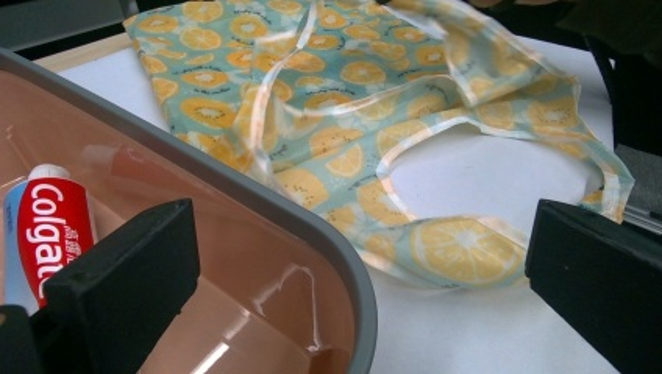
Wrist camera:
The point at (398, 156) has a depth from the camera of 27.5 centimetres.
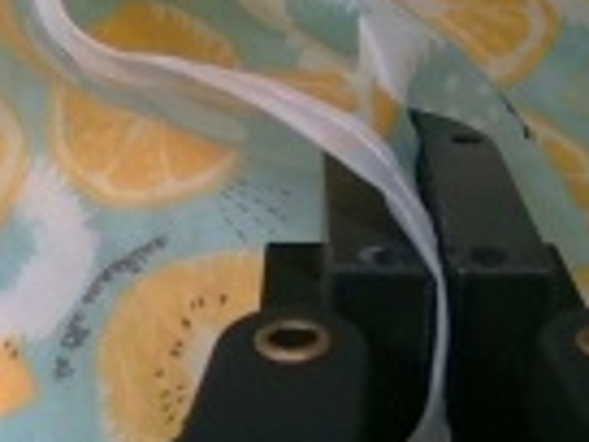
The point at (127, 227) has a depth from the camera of 19.7 centimetres.
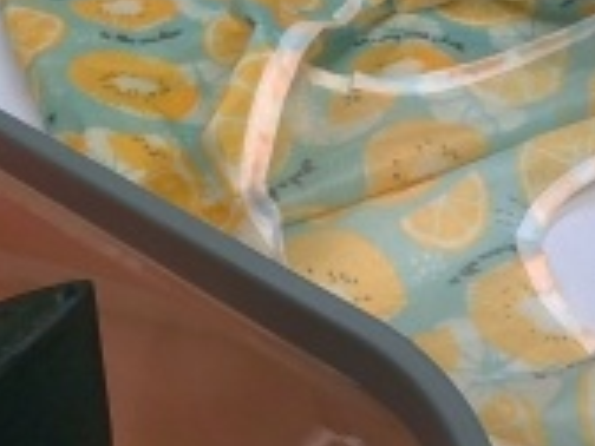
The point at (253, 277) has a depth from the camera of 12.0 centimetres.
